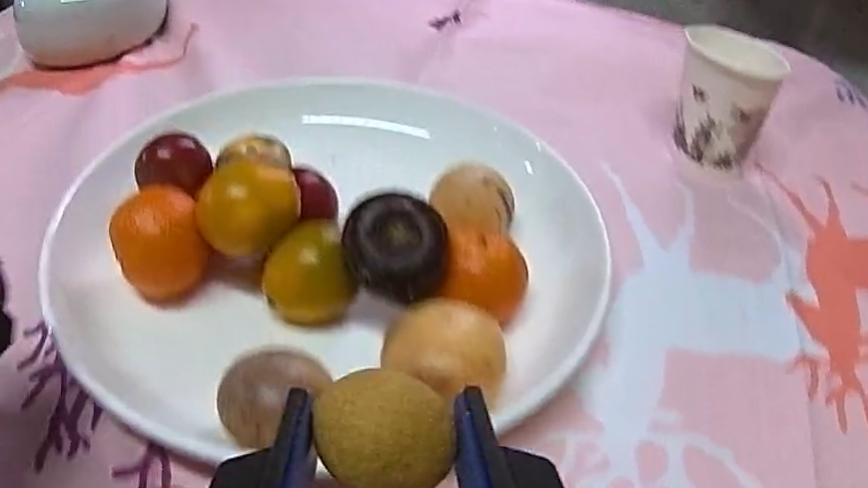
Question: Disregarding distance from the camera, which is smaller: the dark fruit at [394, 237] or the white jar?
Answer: the dark fruit

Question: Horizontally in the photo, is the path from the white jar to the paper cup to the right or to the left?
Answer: right

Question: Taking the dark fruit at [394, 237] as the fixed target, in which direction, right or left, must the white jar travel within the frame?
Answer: right

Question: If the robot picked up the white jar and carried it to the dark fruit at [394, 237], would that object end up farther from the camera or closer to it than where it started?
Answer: closer

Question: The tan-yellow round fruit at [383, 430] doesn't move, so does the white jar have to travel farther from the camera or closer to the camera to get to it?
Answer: closer

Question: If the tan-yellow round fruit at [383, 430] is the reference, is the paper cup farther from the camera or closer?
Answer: farther

